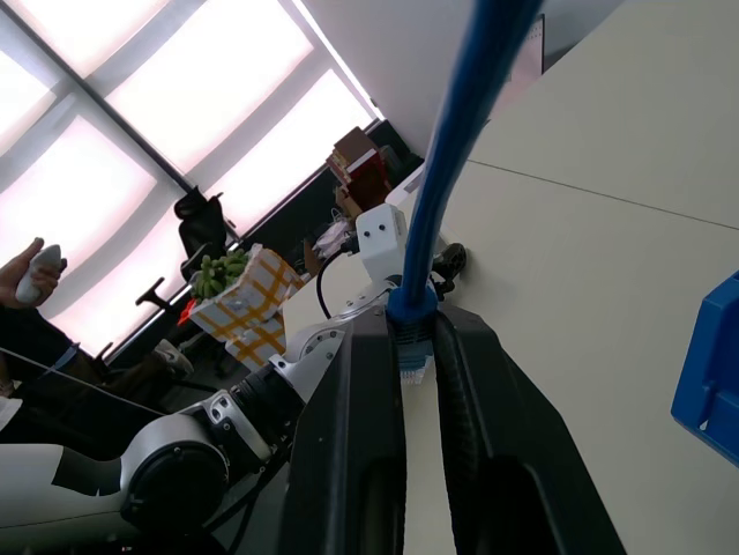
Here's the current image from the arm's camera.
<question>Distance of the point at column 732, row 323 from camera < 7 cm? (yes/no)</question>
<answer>No</answer>
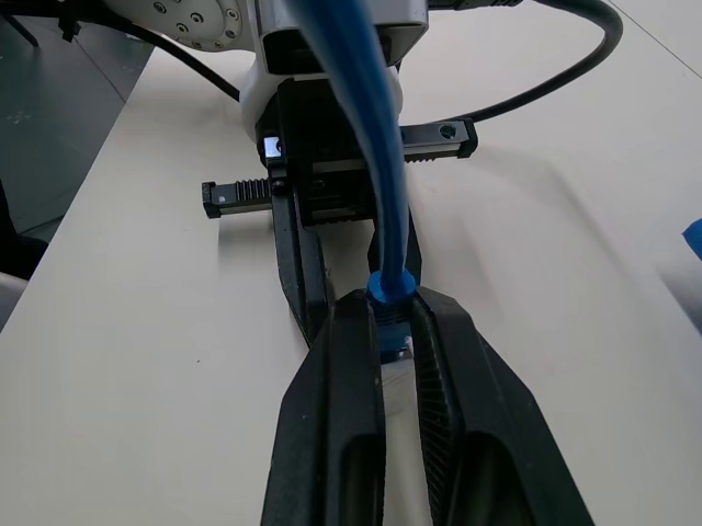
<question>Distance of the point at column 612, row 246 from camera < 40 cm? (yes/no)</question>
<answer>Yes</answer>
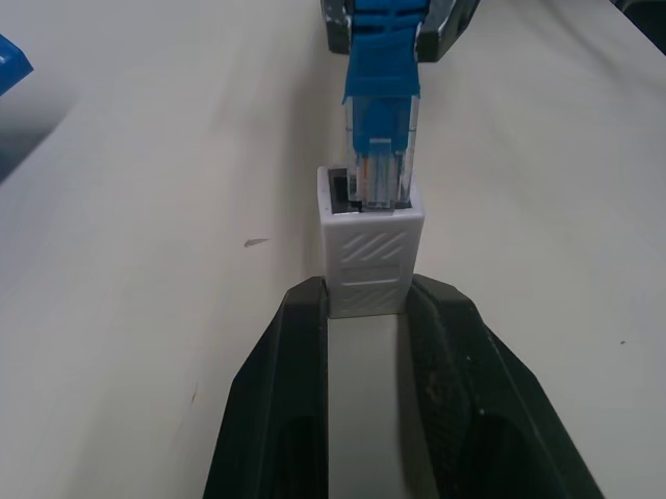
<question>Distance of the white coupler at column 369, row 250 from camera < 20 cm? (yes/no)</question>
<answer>Yes</answer>
